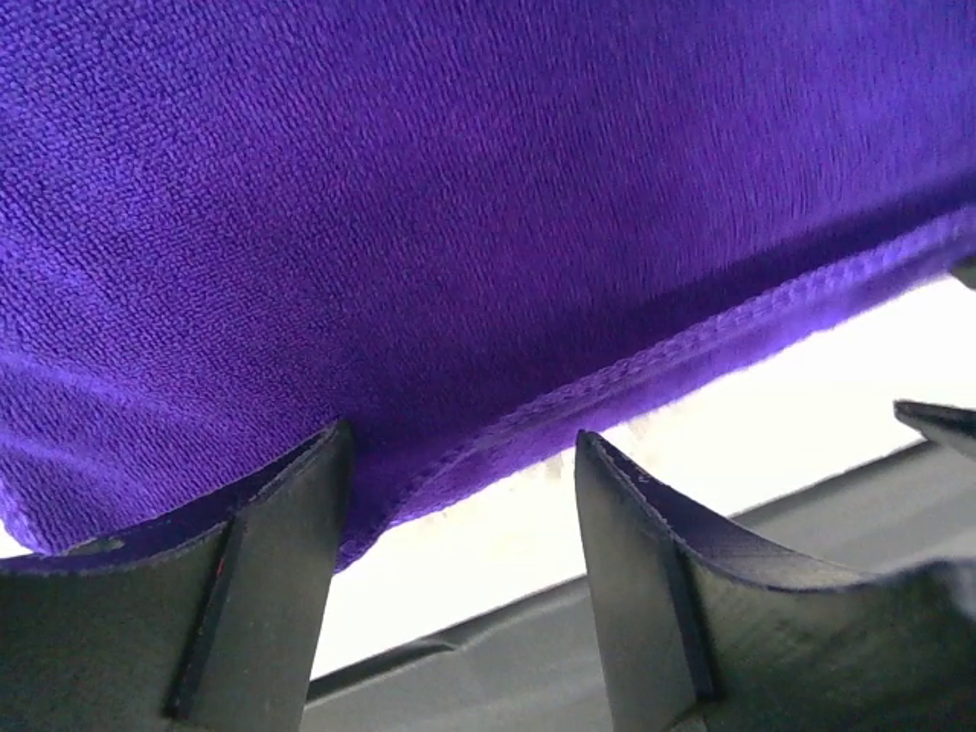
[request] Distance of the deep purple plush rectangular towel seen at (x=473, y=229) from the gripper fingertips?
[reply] 2.1 in
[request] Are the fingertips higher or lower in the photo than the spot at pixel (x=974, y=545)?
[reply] higher
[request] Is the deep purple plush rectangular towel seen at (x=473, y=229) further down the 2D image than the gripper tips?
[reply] no
